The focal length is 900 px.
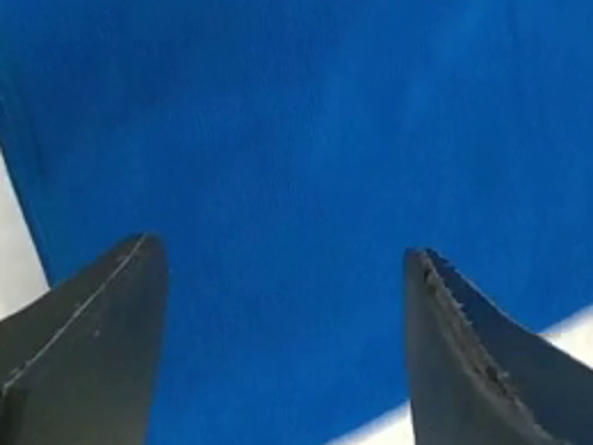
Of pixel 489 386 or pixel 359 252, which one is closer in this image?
pixel 489 386

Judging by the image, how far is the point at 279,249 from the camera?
0.821ft

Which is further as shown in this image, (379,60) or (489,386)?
(379,60)

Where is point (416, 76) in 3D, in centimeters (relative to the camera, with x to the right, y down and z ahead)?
(3.4, -4.1, 25.0)

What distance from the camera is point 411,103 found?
253 millimetres

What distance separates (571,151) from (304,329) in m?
0.10

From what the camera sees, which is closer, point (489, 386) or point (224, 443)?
point (489, 386)

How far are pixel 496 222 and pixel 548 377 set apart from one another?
0.645ft

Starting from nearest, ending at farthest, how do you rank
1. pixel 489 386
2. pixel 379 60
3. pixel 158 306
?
pixel 489 386 < pixel 158 306 < pixel 379 60

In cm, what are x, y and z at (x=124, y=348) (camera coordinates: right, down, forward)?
(-2.1, 1.5, 11.2)

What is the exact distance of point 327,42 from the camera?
235mm

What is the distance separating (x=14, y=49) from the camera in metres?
0.20

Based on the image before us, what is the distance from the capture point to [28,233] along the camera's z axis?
0.746ft

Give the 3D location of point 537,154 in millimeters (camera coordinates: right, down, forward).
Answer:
(76, -22, 280)

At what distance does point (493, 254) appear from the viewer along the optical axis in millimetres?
286

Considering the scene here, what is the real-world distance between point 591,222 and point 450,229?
59mm

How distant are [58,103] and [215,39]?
0.139 feet

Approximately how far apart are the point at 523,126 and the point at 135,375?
0.19 meters

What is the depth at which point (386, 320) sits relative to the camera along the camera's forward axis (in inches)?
10.85

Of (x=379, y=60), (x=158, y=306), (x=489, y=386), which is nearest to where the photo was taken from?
(x=489, y=386)

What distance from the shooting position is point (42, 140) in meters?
0.21

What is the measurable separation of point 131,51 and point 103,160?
2.7 centimetres

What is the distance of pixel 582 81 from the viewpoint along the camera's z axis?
277 mm
